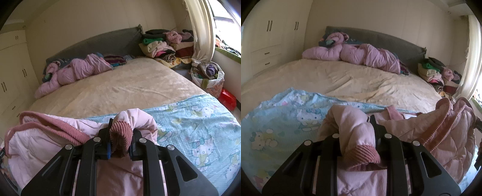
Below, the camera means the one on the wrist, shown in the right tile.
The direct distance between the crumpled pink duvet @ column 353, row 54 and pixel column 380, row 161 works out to 113.1 cm.
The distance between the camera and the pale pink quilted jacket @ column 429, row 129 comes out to 11.7 cm.
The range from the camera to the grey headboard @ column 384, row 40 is 148.6 cm.
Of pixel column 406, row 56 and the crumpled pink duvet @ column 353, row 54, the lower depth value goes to the crumpled pink duvet @ column 353, row 54.
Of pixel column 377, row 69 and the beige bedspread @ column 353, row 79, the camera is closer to the beige bedspread @ column 353, row 79.
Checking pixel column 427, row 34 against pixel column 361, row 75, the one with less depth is pixel column 361, row 75.
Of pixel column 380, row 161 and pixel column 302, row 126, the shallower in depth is pixel column 380, row 161.
